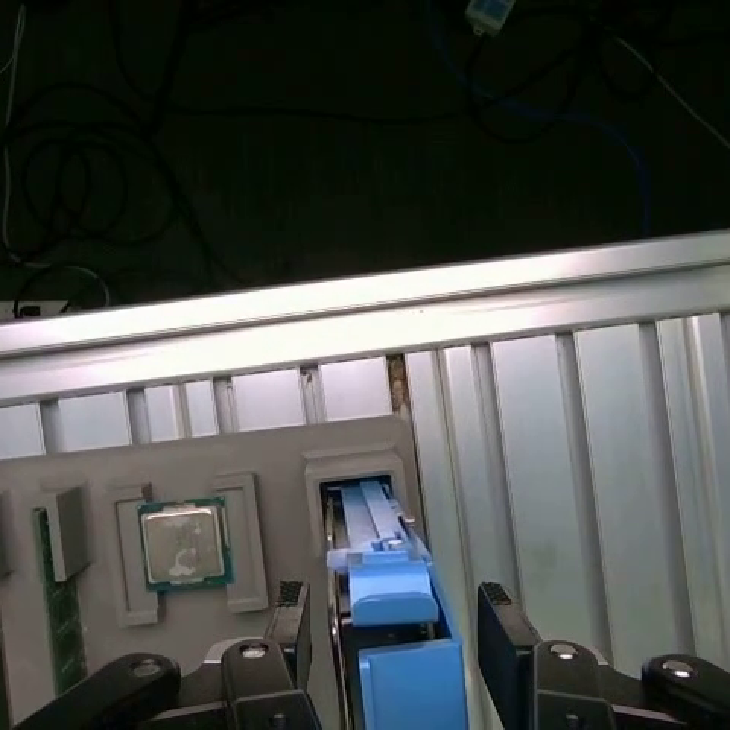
Query: gripper aperture needed for the processor chip at (186,542)?
Result: ~3.5 centimetres
Query: Could you estimate how far the ribbed table at (601,428) is from the camera?
Result: ~28.1 centimetres
Query: Distance from the grey holder tray at (276,466) to the memory stick at (64,610)?
Result: ~10.6 centimetres
